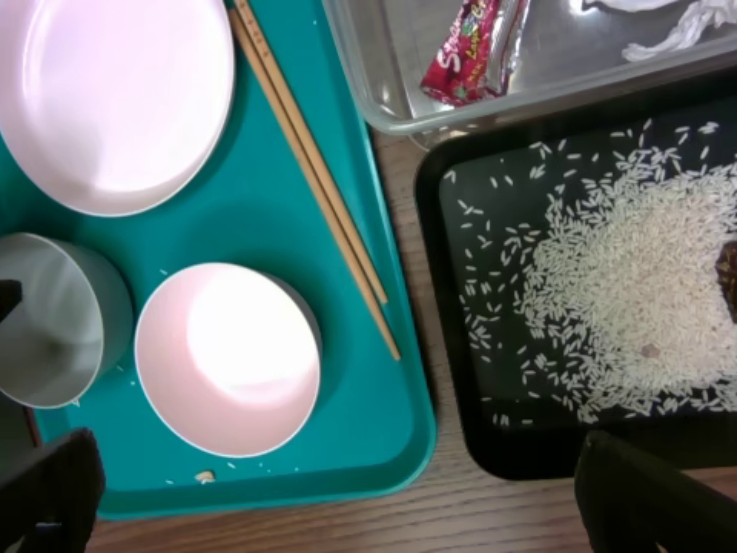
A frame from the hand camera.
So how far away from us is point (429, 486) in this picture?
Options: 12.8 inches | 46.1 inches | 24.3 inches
12.8 inches
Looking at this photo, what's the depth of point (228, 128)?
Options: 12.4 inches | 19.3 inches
12.4 inches
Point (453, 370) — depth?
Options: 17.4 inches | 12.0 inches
12.0 inches
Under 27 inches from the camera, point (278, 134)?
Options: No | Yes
Yes
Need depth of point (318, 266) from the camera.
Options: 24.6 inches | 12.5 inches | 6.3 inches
12.5 inches
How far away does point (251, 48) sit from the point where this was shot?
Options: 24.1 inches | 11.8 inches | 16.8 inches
11.8 inches
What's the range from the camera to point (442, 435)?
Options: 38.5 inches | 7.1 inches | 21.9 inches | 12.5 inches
12.5 inches
